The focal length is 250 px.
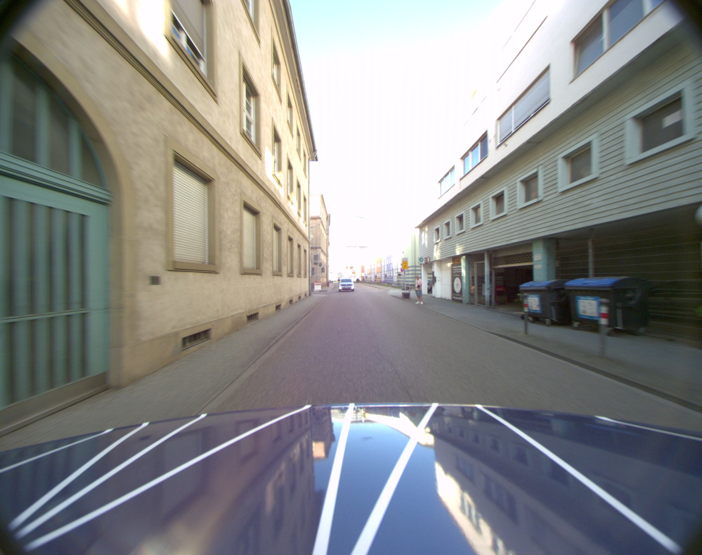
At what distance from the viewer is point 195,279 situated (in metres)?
5.26

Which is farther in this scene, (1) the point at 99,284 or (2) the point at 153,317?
(2) the point at 153,317

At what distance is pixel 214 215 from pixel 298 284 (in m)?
10.7

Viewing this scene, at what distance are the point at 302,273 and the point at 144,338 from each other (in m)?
13.9

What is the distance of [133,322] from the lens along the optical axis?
3.77m

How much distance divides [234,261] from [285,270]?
5697mm

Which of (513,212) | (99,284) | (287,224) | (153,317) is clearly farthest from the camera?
(287,224)

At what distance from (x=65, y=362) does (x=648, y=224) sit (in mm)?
11441

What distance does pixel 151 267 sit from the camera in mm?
4133

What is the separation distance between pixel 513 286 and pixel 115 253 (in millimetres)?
20018

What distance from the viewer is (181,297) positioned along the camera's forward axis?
481 cm

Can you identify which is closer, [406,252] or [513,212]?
[513,212]

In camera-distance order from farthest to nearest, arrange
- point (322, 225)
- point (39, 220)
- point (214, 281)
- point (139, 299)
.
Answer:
point (322, 225), point (214, 281), point (139, 299), point (39, 220)

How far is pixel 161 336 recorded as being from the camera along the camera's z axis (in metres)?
4.31

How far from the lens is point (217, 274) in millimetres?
6133

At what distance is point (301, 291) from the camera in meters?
17.3

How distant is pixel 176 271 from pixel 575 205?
10.5 meters

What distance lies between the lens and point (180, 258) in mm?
5084

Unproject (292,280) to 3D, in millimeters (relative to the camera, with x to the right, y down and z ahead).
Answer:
(-3472, 37, 14404)

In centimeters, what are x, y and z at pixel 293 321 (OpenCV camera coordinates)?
(-224, 158, 948)

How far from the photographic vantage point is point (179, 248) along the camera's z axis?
5.05m

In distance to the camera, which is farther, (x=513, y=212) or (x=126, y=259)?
(x=513, y=212)

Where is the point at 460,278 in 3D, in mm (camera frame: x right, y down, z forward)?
(6914, -121, 15704)
